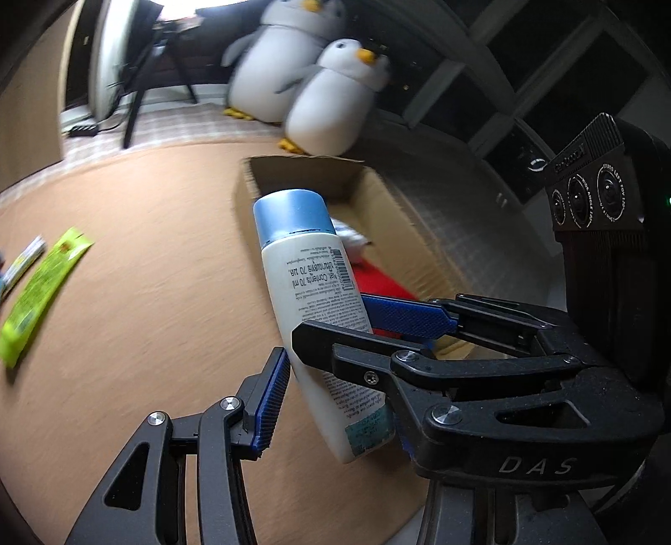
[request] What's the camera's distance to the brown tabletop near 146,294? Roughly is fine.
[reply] 7 inches.
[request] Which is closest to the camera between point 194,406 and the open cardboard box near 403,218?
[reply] Point 194,406.
